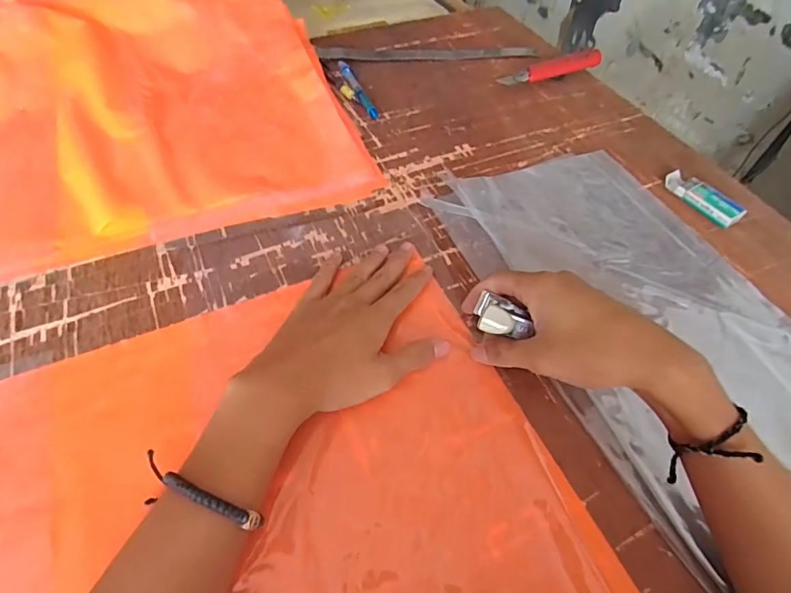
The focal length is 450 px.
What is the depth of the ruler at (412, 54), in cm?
63.1
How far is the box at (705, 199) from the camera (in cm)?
46.1
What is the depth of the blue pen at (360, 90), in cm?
55.9
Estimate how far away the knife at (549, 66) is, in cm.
59.8
